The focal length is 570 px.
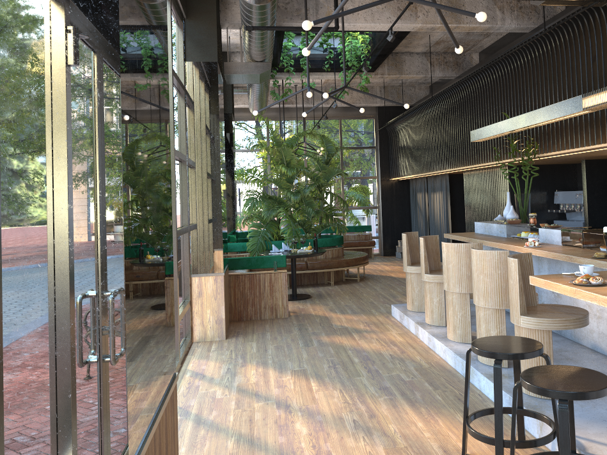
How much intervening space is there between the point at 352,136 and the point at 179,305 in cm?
980

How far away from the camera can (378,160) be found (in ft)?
49.5

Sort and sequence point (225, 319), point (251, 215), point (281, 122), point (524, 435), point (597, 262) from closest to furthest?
point (524, 435) < point (597, 262) < point (225, 319) < point (251, 215) < point (281, 122)

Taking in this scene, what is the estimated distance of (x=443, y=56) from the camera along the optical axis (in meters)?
11.0

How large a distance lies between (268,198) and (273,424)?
293 inches

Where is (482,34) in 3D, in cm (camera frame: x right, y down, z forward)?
(319, -345, 969)

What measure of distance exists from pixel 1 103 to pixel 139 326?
853 mm

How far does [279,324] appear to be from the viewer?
7.49 metres

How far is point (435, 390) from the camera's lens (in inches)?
185

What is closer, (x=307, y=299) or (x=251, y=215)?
(x=307, y=299)

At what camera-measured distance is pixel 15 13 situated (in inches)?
70.3

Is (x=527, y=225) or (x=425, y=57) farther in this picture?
(x=425, y=57)

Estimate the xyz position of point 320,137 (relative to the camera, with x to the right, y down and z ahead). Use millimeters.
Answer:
(349, -1832, 11483)

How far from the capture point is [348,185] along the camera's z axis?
49.9 ft

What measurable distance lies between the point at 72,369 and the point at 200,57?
5.43 m

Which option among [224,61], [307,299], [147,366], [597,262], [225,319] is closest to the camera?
[147,366]

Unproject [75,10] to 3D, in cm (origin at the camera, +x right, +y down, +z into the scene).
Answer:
(-72, -68, 180)

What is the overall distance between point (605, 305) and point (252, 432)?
8.20ft

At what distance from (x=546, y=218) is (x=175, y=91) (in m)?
6.24

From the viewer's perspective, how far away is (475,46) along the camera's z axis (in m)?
10.5

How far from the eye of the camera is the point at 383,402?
4.51m

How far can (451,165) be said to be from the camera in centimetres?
1021

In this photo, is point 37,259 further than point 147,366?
No
